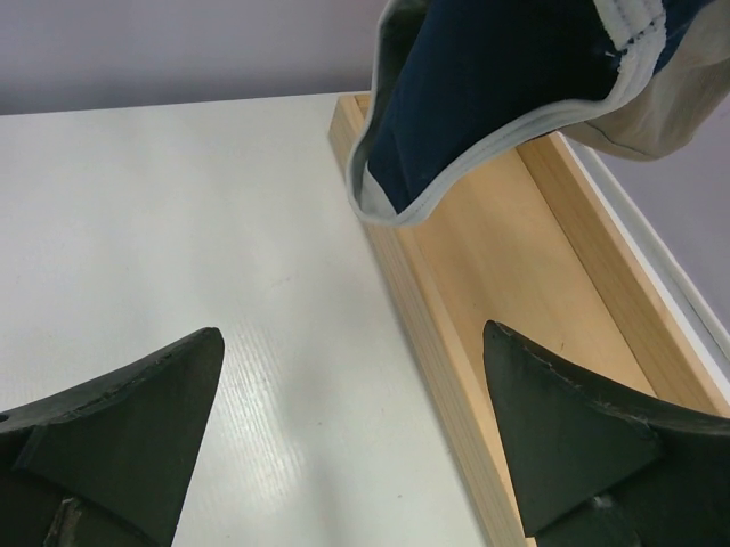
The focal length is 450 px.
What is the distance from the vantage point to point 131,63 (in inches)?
15.73

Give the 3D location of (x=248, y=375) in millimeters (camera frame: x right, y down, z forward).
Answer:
(-87, 73, 330)

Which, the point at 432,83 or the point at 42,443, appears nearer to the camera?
the point at 42,443

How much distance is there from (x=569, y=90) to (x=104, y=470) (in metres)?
0.14

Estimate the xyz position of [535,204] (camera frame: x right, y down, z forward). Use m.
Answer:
(0.187, -0.080, 0.500)

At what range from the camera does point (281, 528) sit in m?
0.29

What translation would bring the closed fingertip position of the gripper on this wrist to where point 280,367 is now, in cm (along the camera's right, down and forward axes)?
(-6.1, 4.9, 19.1)

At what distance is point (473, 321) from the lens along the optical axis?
40.4 centimetres

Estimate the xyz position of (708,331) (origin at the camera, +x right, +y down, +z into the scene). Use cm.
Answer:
(38.7, 6.2, 50.5)

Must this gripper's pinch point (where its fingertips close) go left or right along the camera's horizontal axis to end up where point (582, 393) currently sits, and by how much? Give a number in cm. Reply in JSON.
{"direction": "right", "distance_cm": 4.6}

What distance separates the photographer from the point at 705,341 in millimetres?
498

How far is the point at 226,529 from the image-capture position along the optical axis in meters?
0.28

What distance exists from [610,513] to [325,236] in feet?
1.15

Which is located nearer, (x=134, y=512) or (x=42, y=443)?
(x=42, y=443)

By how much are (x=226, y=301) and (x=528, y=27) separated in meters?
0.29

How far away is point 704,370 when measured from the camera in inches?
15.67

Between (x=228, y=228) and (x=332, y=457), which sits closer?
(x=332, y=457)

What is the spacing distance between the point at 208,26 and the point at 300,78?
112 millimetres

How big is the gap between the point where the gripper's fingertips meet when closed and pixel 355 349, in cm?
21.8

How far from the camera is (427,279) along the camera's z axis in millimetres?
353

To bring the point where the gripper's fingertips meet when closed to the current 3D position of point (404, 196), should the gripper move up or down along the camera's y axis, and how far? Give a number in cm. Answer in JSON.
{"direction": "up", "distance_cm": 5.0}

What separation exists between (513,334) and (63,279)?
329 millimetres

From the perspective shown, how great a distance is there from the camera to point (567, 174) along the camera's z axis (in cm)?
47.8

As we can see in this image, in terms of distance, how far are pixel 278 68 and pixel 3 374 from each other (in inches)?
14.13

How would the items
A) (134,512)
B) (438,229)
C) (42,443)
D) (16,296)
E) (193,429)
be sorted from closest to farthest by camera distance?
1. (42,443)
2. (134,512)
3. (193,429)
4. (16,296)
5. (438,229)

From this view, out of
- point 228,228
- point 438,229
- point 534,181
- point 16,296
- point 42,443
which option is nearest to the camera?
point 42,443

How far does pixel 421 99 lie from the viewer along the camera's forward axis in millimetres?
145
